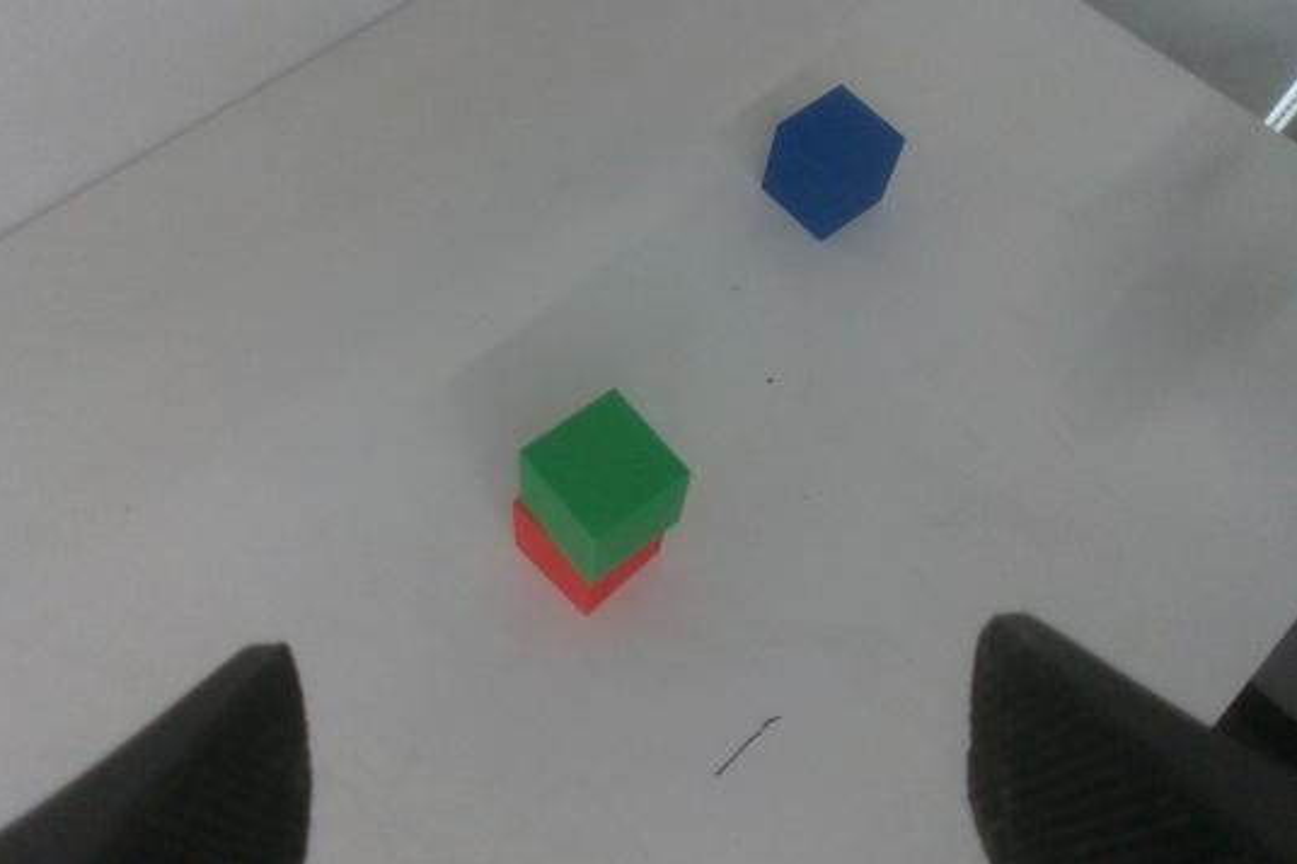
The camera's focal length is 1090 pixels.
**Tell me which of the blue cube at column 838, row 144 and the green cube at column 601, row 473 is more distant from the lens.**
The blue cube

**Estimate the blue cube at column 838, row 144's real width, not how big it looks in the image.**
6.9 cm

